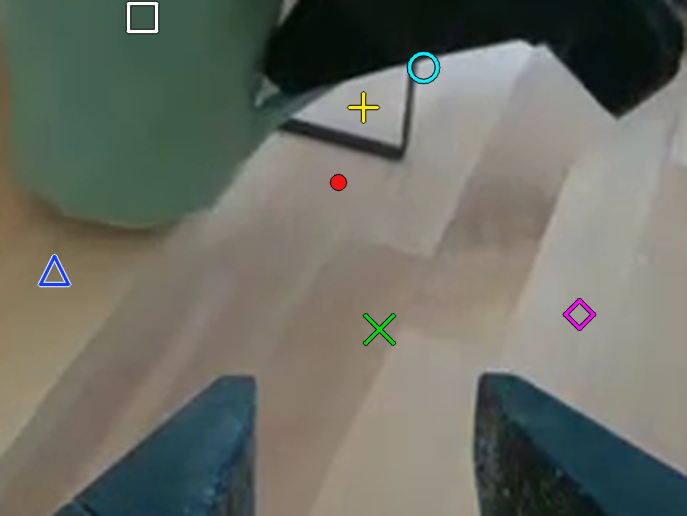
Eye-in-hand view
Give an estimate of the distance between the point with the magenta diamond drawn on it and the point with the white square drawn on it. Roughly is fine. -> 30 cm
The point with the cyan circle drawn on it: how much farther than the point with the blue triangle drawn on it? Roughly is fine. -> 35 cm
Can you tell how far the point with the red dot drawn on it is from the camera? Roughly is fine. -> 56 cm
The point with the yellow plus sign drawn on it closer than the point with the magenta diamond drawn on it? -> no
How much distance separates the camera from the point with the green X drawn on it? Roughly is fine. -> 48 cm
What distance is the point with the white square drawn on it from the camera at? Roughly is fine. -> 25 cm
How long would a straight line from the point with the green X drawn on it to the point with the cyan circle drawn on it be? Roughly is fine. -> 22 cm
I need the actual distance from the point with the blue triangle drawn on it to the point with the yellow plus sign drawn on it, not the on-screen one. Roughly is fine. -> 34 cm
